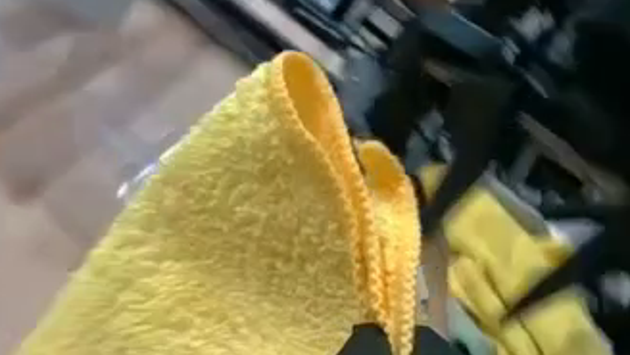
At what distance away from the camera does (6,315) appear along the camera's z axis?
0.993ft

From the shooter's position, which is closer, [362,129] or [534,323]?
[534,323]

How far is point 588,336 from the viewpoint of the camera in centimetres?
52.6

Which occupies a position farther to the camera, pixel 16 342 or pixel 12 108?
pixel 12 108

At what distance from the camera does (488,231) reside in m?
0.557

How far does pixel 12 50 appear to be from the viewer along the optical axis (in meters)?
0.449

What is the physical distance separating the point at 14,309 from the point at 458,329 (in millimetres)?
332

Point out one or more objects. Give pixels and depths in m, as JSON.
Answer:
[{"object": "towel", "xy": [191, 340], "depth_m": 0.146}]

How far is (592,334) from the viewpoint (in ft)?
1.742

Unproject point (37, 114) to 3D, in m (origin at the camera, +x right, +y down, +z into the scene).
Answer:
(-0.179, -0.040, 0.418)

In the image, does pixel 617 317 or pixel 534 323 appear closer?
pixel 534 323

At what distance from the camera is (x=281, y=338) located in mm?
136

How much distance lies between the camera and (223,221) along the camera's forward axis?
0.501ft

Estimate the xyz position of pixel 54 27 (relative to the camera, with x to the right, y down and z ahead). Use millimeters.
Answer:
(-196, -112, 498)

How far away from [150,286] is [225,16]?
1.821 ft

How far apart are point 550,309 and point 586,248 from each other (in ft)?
0.871

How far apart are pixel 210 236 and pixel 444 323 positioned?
0.398m

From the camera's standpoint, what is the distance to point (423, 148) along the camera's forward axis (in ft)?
2.129
